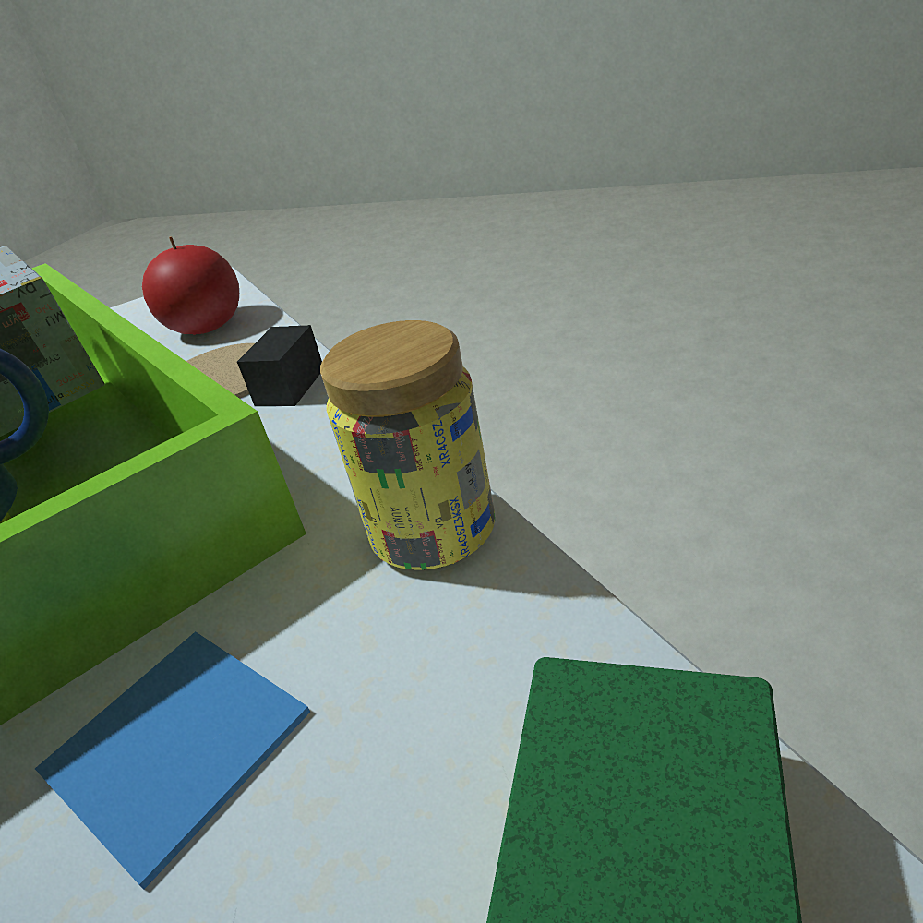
### How far is the tile at pixel [171, 753] away from the block at pixel [281, 365] in cm? A rough figure will do. Reply in plain English.
Between the tile at pixel [171, 753] and the block at pixel [281, 365], the distance is 26 centimeters.

### In this photo, does point [578, 868] lie less than 30 centimeters from the point the shot was taken from?
yes

### So how far away from us is the tile at pixel [171, 753] in this picture in cm? A rough figure will do. Reply in plain English.
From the lens, the tile at pixel [171, 753] is about 25 centimeters away.

### Depth estimate for the jar at pixel [411, 442], please. In cm, please. A rough figure will do. Reply in plain English.
The distance between the lens and the jar at pixel [411, 442] is 27 centimeters.

### From this vantage point, how far off is the block at pixel [281, 365] in cm? A rough figure will do. Reply in plain English.
The camera is separated from the block at pixel [281, 365] by 44 centimeters.

